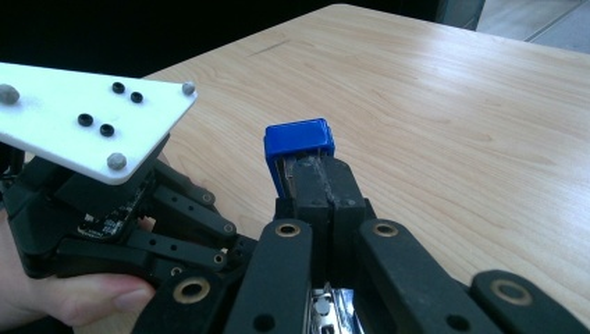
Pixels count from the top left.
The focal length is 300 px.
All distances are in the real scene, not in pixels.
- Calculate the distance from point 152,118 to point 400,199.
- 19.4 centimeters
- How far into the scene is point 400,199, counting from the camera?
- 24.2 centimeters
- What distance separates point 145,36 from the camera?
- 70.7 centimeters
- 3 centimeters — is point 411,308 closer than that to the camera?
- no
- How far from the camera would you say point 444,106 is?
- 33.1 centimeters
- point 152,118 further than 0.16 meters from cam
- no
